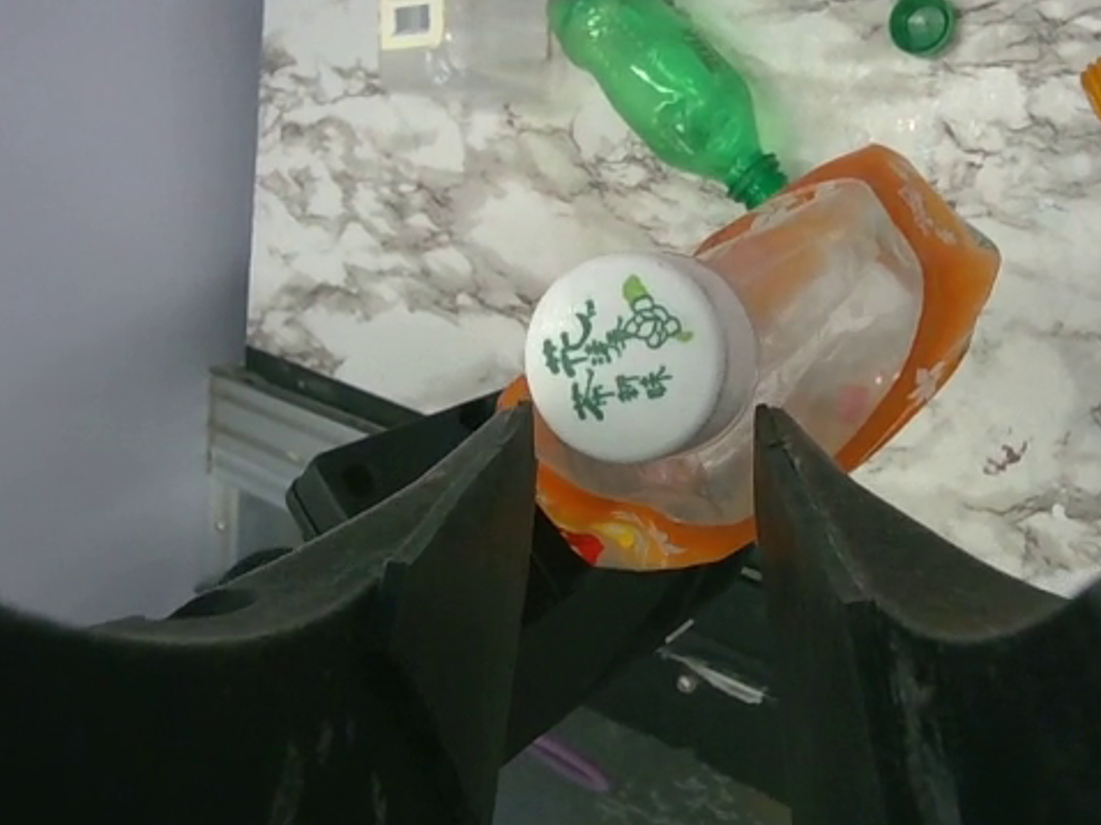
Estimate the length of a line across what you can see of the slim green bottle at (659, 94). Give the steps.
True span ≈ 5.8 cm
Edge pixels: (628, 123), (712, 48)
Span in the image = √((712 - 628)² + (123 - 48)²) = 113 px
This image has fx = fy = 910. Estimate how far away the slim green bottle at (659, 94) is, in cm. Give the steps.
Depth = focal length × true span / span in the image = 910 × 5.8 / 113 = 46.7 cm
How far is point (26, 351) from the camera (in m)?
0.62
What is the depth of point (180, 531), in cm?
75.8
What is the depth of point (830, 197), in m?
0.17
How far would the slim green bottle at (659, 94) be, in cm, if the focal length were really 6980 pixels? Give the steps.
Depth = focal length × true span / span in the image = 6980 × 5.8 / 113 = 358.3 cm
